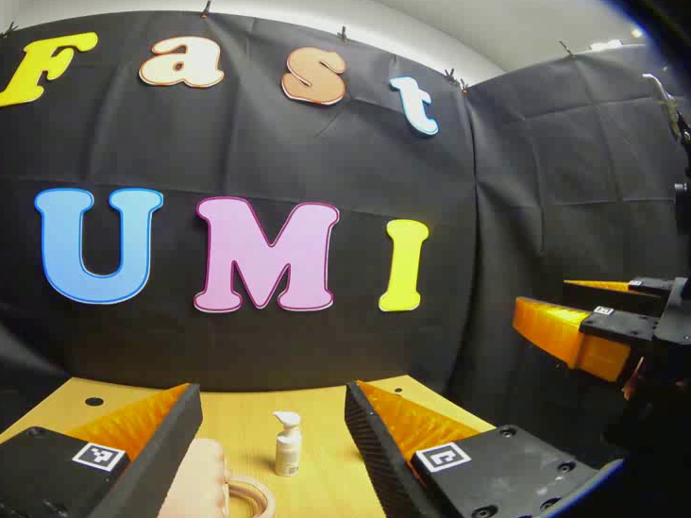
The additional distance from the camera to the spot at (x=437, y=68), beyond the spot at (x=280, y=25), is 0.30 m.
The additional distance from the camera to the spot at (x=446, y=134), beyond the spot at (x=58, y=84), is 0.54 m.
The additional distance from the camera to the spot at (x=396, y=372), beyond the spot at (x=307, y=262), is 0.17 m.
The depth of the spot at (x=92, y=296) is 0.54 m.
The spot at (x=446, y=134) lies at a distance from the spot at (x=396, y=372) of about 0.91 m.
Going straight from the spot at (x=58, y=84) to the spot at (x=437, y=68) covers 1.37 m.
